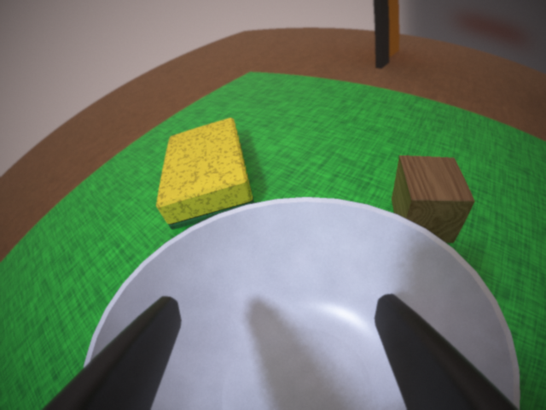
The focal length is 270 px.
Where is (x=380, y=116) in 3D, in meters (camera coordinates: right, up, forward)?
(0.120, 0.098, 0.269)

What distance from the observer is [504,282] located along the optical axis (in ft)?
0.39

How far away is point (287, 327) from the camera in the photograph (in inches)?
5.09

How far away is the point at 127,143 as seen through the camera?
1797 mm

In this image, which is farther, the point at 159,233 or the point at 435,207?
the point at 159,233

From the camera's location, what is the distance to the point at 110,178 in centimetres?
27.7

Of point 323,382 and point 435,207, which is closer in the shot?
point 323,382

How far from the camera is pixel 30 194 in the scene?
1675 mm

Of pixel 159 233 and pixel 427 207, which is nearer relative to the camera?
pixel 427 207

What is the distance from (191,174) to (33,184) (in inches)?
107.81

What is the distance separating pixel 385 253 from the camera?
11.7cm

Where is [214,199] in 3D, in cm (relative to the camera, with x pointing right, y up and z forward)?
(-4.2, 0.4, 18.7)

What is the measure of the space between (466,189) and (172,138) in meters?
0.25

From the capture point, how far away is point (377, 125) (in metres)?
0.26

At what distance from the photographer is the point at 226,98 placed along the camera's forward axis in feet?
1.22

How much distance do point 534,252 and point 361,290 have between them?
143mm

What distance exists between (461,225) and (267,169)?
161mm
